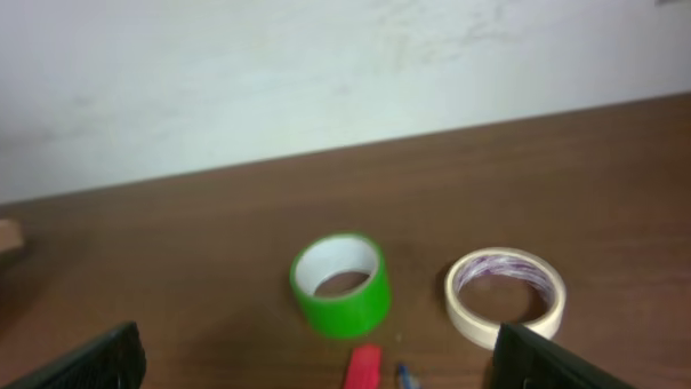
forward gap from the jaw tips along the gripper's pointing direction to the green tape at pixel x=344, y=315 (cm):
18
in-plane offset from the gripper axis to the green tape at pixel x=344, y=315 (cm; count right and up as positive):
[+2, -15]
